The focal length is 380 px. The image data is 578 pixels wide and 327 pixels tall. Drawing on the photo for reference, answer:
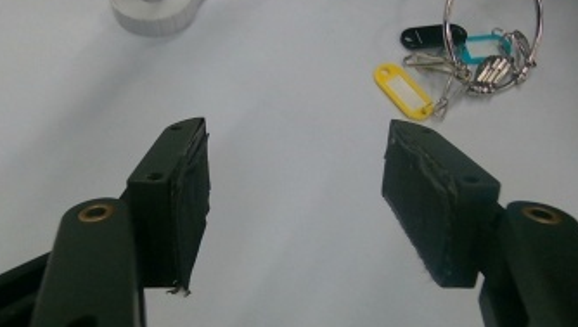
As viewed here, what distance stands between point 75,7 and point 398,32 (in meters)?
0.235

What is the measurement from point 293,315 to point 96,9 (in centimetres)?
24.1

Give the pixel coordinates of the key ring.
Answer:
(475, 57)

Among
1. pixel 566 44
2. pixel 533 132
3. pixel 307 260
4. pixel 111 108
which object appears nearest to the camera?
pixel 307 260

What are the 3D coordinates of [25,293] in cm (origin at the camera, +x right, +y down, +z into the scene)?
(-5.0, 2.4, 6.8)

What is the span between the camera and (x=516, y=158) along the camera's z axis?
0.251 meters

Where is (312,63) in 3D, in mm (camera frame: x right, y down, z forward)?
(16, -70, 260)

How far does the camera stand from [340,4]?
285 millimetres

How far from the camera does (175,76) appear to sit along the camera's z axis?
24.3 cm

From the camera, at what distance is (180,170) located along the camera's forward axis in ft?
0.267

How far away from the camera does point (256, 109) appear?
9.47 inches

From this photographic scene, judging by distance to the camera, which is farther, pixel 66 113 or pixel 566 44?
pixel 566 44

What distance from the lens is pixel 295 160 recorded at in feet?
0.755

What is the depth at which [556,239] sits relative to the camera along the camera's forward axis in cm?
6.9

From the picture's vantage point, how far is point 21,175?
0.206 metres

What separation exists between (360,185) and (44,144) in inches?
7.47

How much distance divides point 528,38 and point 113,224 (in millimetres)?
334

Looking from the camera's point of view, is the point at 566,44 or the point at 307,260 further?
the point at 566,44
